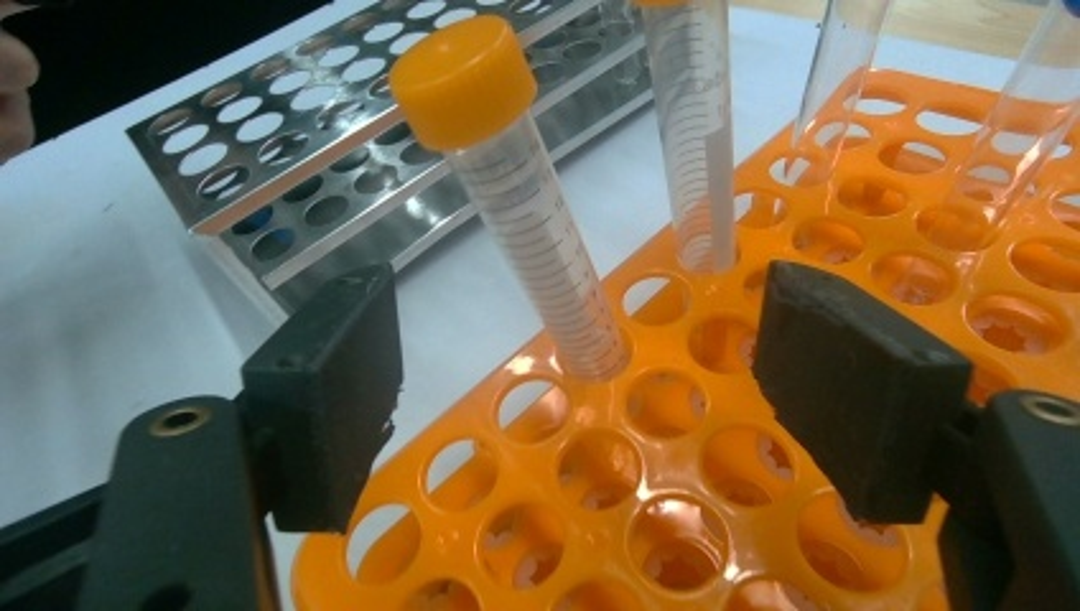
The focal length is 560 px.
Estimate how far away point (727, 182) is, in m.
0.133
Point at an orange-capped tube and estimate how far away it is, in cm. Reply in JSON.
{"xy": [462, 82], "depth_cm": 7.8}
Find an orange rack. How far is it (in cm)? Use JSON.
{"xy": [625, 492], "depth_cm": 12.1}
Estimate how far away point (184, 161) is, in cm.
20.2
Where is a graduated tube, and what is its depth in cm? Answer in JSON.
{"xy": [676, 67], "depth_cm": 11.2}
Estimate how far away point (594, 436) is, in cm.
12.8
